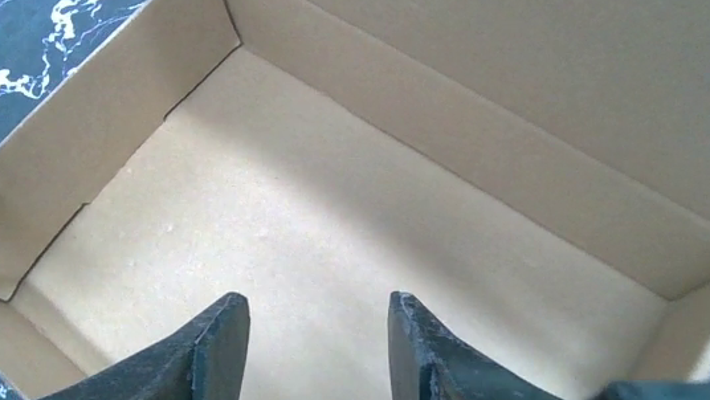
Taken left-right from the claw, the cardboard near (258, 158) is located 33 mm to the left.
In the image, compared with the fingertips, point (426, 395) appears lower.
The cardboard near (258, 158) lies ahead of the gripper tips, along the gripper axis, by 133 mm.
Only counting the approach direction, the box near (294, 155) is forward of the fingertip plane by 133 mm.
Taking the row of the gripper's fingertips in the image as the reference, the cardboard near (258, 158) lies above it.
